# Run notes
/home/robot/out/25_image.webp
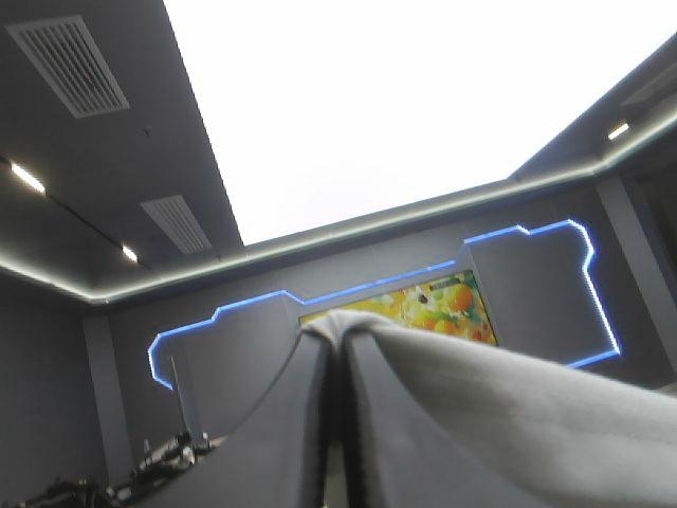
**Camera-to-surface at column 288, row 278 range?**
2.68 m

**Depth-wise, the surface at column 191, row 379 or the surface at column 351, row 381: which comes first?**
the surface at column 351, row 381

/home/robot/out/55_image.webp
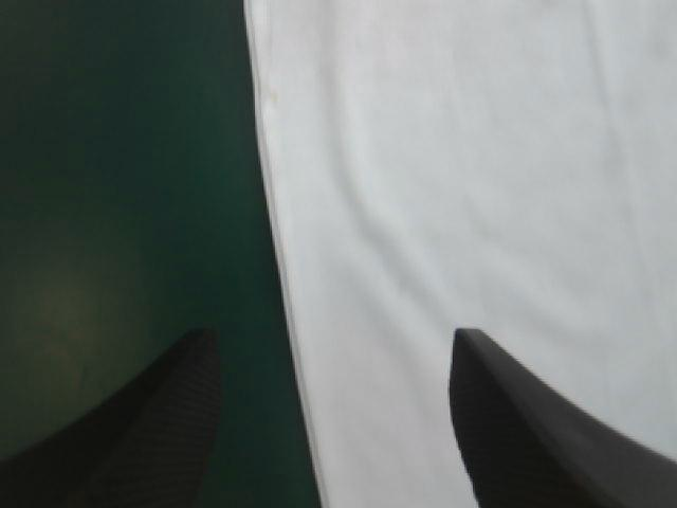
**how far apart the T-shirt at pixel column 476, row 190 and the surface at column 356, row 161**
0.06 m

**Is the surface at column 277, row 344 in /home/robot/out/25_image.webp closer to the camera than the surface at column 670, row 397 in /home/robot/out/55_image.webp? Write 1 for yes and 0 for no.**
0

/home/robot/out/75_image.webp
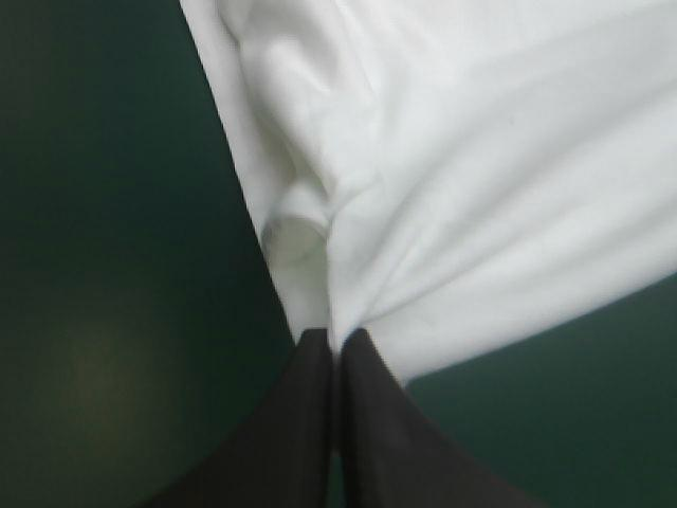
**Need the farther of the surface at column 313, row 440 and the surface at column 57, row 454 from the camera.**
the surface at column 57, row 454

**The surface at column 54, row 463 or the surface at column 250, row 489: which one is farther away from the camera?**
the surface at column 54, row 463

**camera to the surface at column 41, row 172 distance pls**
0.25 m

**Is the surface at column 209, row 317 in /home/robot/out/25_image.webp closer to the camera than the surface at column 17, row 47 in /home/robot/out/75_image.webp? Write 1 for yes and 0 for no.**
0

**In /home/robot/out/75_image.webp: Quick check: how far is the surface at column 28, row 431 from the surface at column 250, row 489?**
0.23 m

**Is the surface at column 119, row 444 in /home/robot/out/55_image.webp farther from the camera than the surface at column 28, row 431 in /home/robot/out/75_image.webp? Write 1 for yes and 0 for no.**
0

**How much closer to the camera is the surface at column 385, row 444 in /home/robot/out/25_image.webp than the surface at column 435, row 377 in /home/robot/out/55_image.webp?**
0.16 m

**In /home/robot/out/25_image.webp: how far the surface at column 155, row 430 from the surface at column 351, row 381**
2.63 m

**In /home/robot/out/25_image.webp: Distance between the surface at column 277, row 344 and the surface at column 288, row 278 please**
0.34 m

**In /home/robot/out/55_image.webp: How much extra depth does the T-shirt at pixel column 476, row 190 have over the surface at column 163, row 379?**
0.14 m

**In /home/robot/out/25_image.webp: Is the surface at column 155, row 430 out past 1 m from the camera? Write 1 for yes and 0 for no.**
1

